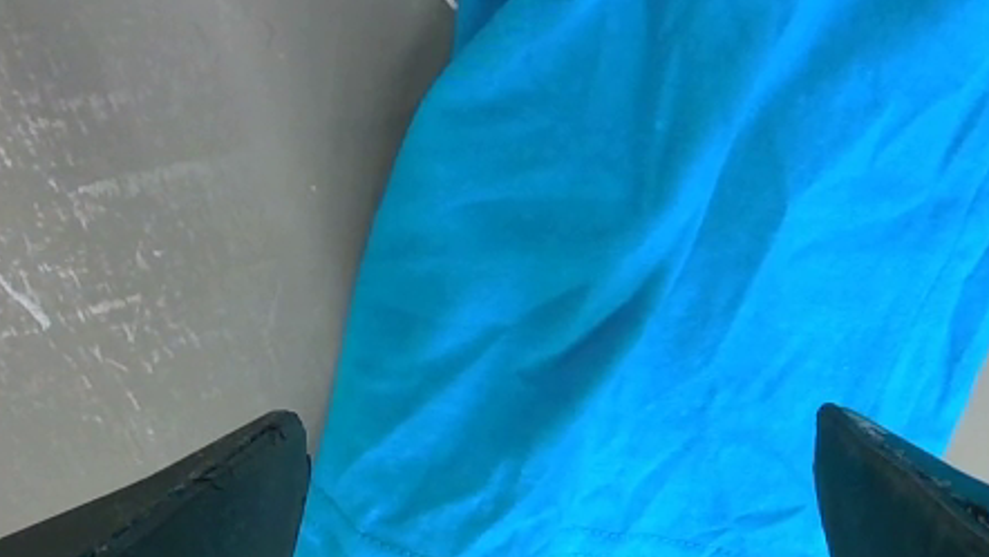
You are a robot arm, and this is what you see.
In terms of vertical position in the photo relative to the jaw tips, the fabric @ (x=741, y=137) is further up.
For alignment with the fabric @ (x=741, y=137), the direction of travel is right.
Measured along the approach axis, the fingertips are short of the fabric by 63 millimetres.
